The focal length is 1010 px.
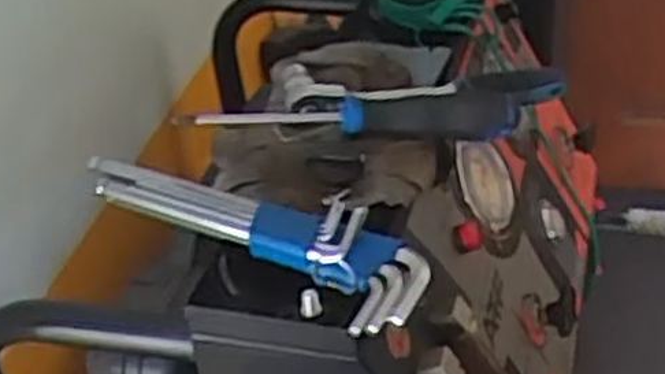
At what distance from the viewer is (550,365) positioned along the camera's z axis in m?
0.683

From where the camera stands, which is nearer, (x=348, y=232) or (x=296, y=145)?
(x=348, y=232)

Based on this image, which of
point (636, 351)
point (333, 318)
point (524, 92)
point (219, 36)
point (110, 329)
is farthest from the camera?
point (636, 351)

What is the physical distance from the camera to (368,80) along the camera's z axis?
25.11 inches

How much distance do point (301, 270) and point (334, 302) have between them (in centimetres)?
2.6

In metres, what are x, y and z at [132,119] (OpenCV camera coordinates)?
(-0.202, -0.069, 1.045)

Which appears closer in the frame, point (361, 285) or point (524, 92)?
point (361, 285)

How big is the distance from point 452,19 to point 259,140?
205 millimetres

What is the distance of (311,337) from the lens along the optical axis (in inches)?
19.95

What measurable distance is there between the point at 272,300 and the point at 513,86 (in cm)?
22.4

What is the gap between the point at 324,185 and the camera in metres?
0.578

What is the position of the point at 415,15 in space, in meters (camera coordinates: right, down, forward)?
(0.060, -0.125, 0.726)

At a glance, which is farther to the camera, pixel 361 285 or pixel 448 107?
pixel 448 107

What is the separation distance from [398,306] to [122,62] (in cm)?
53.5

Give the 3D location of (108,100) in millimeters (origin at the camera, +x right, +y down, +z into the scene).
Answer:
(-216, -84, 1003)

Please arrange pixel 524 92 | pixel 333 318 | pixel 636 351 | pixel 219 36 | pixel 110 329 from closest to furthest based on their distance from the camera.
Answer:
pixel 333 318, pixel 110 329, pixel 524 92, pixel 219 36, pixel 636 351

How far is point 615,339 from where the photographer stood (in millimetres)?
1900

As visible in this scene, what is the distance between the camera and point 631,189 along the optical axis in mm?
1830

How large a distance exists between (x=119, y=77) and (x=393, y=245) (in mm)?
523

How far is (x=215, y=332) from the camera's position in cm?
52.3

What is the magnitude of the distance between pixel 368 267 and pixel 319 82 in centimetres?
15.2

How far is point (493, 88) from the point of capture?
639mm

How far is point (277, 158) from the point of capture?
23.59 inches
